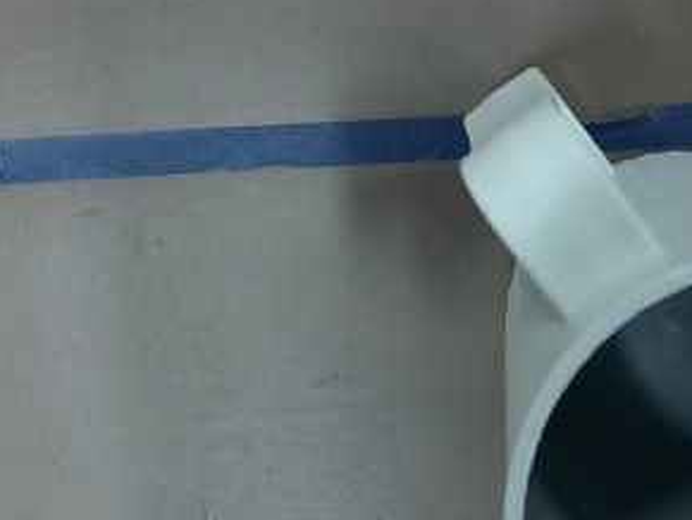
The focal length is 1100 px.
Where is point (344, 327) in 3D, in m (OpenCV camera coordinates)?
(0.000, 0.015, 0.254)

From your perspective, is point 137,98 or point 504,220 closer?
point 504,220

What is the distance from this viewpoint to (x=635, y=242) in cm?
15.9

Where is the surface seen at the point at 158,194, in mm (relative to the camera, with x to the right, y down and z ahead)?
(-41, -15, 250)

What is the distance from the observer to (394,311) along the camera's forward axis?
252 millimetres

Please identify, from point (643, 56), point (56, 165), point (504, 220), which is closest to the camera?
point (504, 220)

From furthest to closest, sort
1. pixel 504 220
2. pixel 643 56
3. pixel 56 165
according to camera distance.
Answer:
1. pixel 56 165
2. pixel 643 56
3. pixel 504 220

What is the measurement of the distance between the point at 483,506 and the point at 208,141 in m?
0.106

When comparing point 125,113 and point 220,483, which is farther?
point 220,483

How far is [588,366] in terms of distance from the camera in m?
0.250

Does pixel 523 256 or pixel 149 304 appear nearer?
pixel 523 256

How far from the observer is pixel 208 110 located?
0.244 metres

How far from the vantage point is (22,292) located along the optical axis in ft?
0.851

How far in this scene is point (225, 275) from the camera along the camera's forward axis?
0.254 metres

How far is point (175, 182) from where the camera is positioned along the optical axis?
0.817 feet

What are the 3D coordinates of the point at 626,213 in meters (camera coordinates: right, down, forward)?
(0.041, -0.007, 0.159)

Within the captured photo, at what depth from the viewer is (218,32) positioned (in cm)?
23.9

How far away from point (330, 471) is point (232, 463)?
23 mm

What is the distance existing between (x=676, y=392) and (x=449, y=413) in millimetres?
52

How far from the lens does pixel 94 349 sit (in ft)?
0.858

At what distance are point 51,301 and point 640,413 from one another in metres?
0.137

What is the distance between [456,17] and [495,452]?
0.101 meters

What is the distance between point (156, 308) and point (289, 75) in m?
0.062
